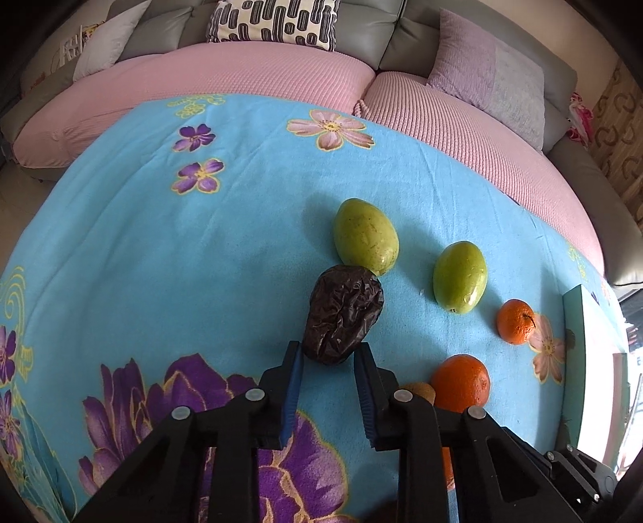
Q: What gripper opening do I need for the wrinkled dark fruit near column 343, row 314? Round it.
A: about 3 cm
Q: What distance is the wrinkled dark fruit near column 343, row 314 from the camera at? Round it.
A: about 12 cm
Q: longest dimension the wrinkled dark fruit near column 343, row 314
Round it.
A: about 5 cm
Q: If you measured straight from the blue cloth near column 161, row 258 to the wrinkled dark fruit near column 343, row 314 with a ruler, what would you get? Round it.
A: about 11 cm
